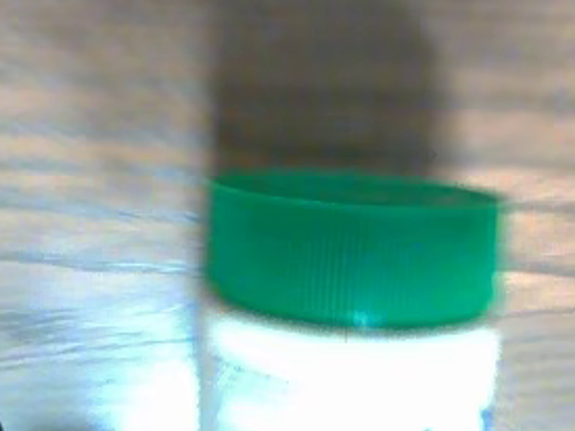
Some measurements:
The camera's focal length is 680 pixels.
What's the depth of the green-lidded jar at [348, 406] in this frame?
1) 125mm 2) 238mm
1
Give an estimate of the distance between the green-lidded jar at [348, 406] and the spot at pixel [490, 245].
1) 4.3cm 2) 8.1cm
1
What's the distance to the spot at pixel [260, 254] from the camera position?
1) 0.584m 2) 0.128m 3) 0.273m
2
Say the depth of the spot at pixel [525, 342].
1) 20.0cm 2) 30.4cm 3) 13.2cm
1
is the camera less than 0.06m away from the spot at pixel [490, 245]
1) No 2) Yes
1
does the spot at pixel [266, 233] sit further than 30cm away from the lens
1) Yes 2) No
2
